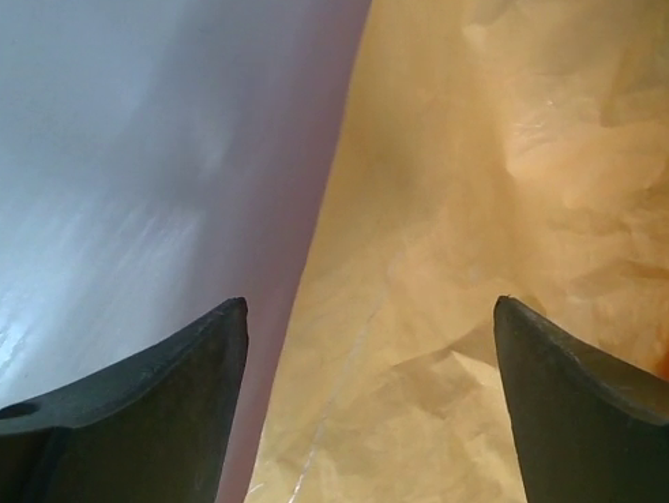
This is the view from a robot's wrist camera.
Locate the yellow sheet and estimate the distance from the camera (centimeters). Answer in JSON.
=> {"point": [508, 187], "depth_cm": 17.4}
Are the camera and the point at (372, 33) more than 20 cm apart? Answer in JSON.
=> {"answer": false}
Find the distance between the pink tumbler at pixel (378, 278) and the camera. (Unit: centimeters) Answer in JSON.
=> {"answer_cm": null}
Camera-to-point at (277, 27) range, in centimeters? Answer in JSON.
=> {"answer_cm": 13.6}
